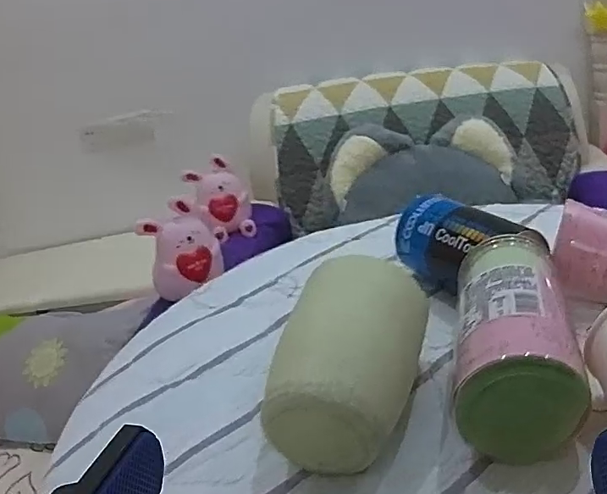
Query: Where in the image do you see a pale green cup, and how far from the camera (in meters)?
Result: (x=345, y=366), 0.23m
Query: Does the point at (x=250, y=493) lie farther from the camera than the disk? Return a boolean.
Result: This photo doesn't show any disk.
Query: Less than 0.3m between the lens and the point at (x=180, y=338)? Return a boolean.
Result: false
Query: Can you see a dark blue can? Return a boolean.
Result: true
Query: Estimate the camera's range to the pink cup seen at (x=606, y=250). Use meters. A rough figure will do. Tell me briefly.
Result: Somewhere near 0.29m.
